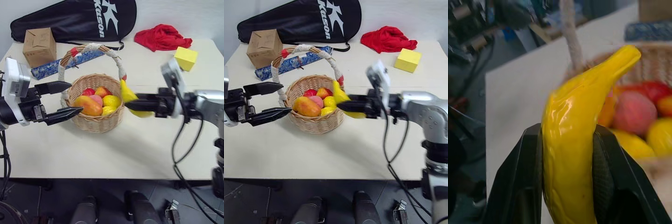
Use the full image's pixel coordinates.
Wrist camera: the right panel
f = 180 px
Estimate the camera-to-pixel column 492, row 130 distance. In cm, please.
40.4

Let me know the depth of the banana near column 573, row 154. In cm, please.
7.2

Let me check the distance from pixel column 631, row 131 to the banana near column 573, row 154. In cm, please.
16.6

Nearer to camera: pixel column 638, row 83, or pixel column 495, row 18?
pixel column 495, row 18

